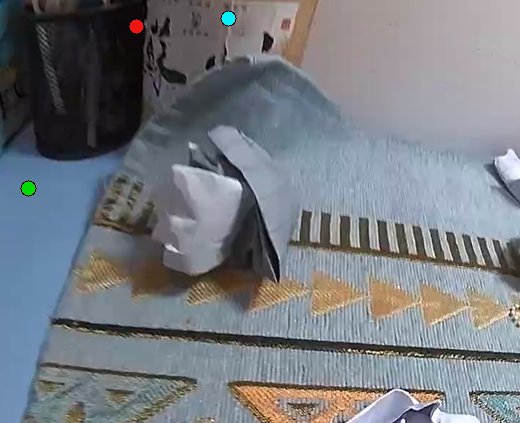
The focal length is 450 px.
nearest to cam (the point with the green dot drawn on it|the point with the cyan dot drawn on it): the point with the cyan dot drawn on it
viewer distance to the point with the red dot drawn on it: 250 mm
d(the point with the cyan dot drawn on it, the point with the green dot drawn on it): 149 mm
